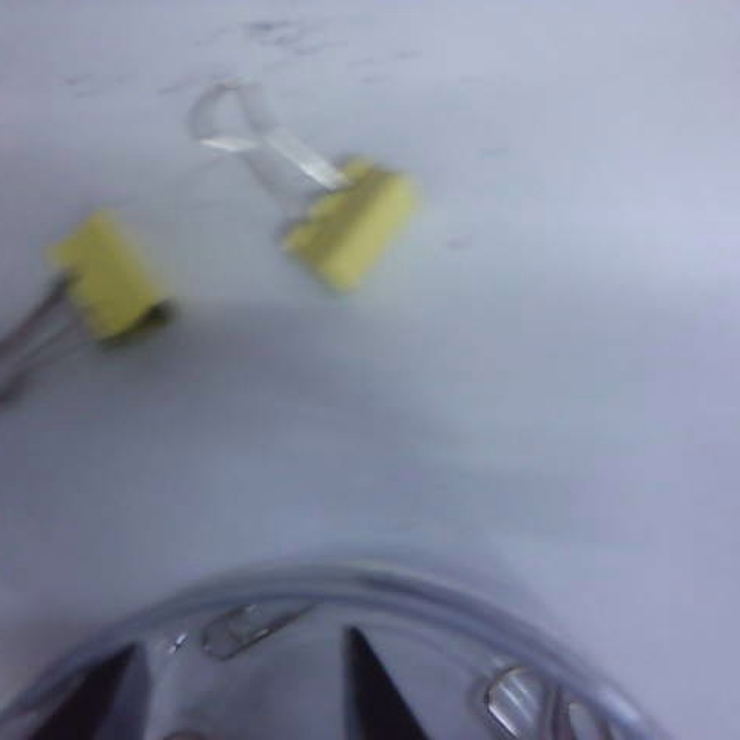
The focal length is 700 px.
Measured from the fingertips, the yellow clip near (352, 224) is 83 millimetres away.
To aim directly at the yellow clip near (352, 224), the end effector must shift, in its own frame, up.
